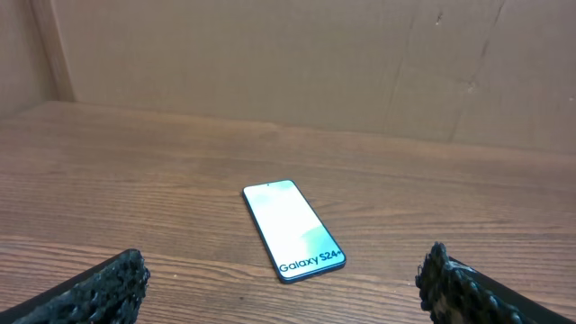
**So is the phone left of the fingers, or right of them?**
Right

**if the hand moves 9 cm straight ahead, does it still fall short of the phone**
Yes

